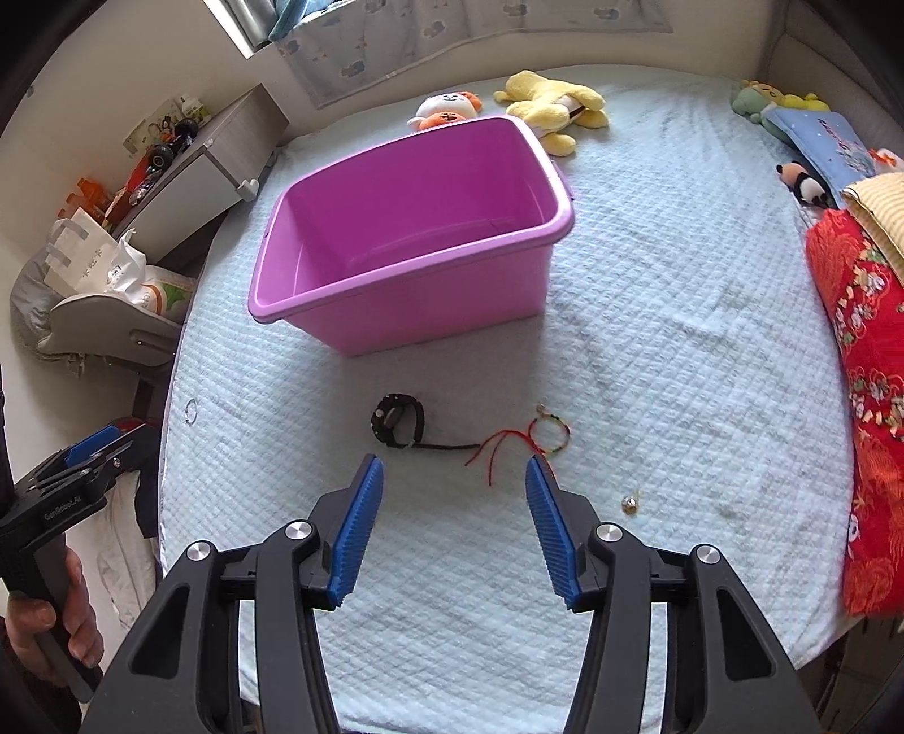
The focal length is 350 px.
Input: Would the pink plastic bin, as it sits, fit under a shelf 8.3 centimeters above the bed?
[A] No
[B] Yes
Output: A
